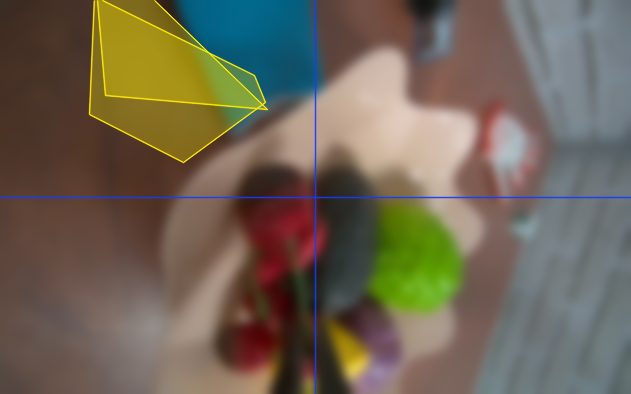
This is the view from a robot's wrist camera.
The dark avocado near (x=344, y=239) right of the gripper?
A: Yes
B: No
A
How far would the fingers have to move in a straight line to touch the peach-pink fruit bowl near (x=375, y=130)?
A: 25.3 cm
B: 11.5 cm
B
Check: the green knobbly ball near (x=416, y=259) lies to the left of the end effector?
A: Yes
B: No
B
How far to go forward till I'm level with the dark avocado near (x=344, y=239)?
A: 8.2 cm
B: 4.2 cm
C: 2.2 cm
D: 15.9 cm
B
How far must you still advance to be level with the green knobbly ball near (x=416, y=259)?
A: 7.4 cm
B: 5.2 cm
B
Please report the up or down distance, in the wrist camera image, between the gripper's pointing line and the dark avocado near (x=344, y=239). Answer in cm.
up: 1.5 cm
